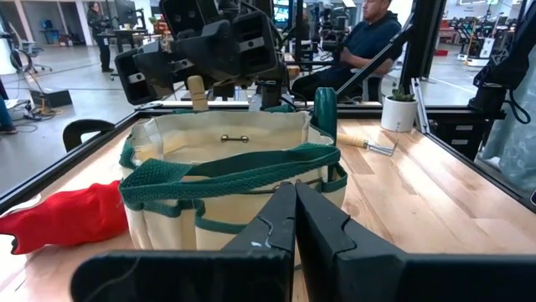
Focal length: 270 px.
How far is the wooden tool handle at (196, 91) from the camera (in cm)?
30.0
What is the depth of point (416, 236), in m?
0.340
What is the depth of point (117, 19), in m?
4.176
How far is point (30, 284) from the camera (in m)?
0.278
